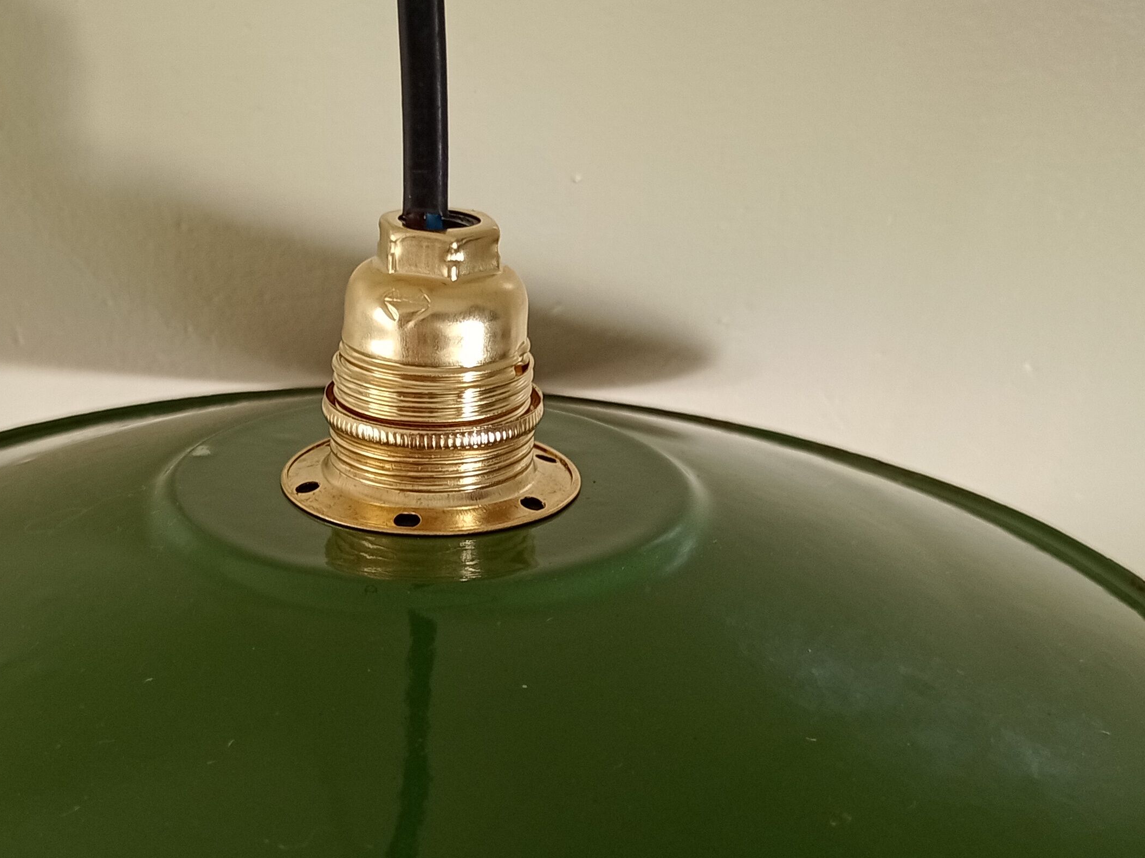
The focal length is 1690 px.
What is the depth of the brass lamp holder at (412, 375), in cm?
23.7
